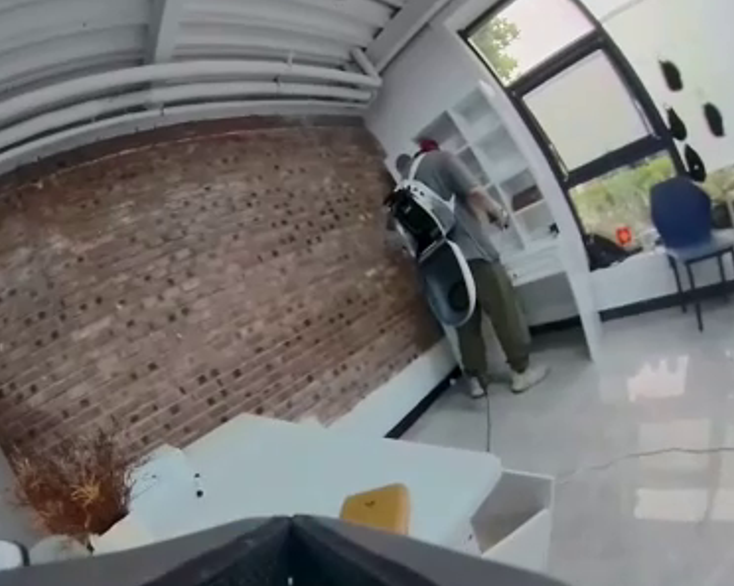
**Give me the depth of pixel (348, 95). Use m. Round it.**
The camera is 2.47 metres from pixel (348, 95).

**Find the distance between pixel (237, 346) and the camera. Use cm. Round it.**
Looks like 147 centimetres.

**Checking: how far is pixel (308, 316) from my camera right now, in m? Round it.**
Maybe 1.81 metres.

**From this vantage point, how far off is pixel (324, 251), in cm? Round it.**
Approximately 207 centimetres.

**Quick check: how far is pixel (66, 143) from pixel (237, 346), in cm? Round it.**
They're about 160 centimetres apart.

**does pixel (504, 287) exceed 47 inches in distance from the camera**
yes

